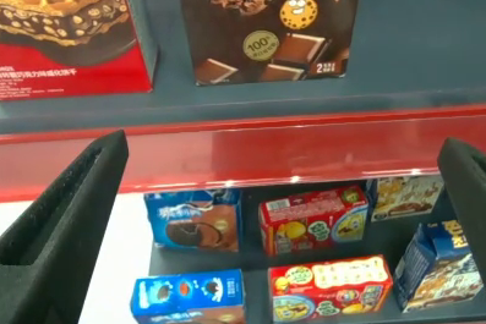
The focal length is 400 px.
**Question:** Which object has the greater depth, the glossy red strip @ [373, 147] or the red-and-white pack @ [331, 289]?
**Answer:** The red-and-white pack, I'd say.

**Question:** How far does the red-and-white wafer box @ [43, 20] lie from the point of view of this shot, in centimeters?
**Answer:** Depth: 20.1 cm.

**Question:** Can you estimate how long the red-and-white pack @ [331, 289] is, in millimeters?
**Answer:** It's about 152 mm long.

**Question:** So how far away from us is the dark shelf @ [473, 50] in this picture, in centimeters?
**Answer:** It's about 25.6 cm away.

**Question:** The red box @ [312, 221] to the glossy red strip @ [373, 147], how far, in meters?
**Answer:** Somewhere around 0.324 m.

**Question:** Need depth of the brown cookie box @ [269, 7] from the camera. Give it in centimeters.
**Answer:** 20.3 cm or so.

